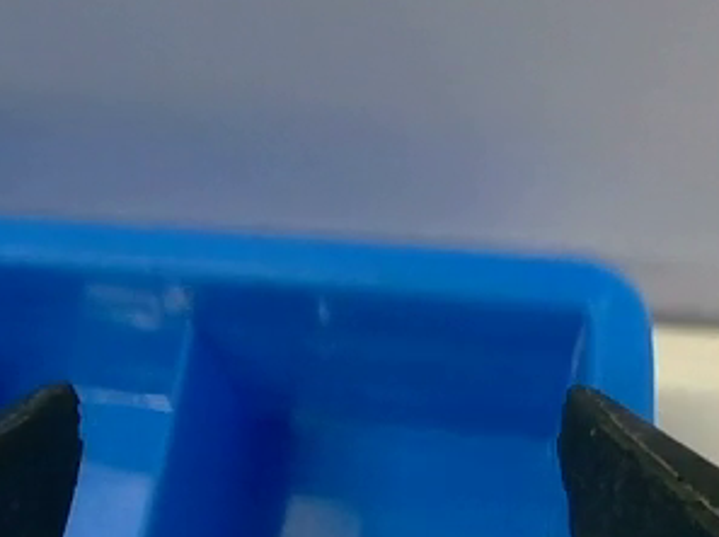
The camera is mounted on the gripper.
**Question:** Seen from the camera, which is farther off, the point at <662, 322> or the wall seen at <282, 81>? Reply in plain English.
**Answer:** The point at <662, 322> is deeper.

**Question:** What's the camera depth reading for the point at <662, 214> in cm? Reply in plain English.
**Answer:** 22.0 centimeters, roughly.

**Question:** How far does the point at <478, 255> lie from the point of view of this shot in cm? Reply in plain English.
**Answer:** It's 17.7 centimeters away.

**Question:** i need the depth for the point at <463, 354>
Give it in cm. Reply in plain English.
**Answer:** Approximately 19.7 centimeters.

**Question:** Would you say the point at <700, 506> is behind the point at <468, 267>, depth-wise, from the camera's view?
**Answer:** no

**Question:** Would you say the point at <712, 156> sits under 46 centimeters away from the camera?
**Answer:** yes

